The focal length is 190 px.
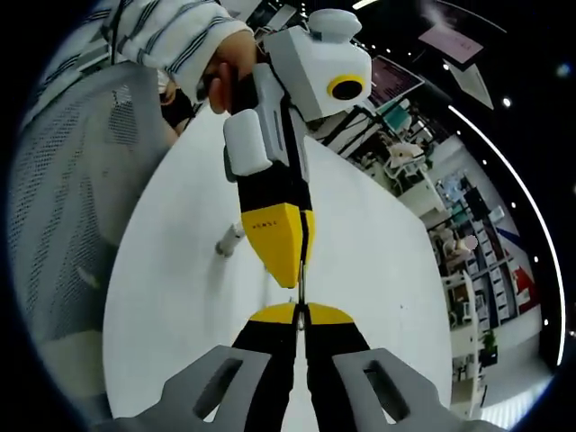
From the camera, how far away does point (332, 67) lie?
90 mm

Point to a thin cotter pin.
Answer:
[301,292]

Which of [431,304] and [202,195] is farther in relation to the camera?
[431,304]

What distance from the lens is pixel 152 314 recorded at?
14.0 cm

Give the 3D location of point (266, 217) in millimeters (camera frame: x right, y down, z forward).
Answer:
(-15, -1, 93)

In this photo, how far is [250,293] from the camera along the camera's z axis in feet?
0.74

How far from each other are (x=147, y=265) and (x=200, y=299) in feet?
0.24

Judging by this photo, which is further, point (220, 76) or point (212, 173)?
point (212, 173)

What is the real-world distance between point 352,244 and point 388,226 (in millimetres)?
253

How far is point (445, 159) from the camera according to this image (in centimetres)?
407.6

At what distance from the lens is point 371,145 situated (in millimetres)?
2110

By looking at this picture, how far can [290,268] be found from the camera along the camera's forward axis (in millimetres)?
97

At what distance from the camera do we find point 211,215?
9.59 inches

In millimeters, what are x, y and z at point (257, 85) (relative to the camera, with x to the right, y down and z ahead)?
(-22, -74, 84)

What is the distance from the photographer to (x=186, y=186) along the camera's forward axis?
238 millimetres

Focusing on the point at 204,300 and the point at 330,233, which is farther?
the point at 330,233

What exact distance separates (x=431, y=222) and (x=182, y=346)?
4143 mm

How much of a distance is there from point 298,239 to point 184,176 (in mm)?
232
